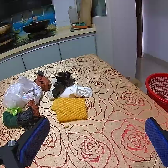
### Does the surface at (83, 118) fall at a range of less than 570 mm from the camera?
Yes.

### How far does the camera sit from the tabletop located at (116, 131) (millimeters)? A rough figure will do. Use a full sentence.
As far as I can tell, the tabletop located at (116, 131) is 247 mm from the camera.

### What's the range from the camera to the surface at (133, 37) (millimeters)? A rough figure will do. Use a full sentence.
The surface at (133, 37) has a depth from the camera of 980 mm.

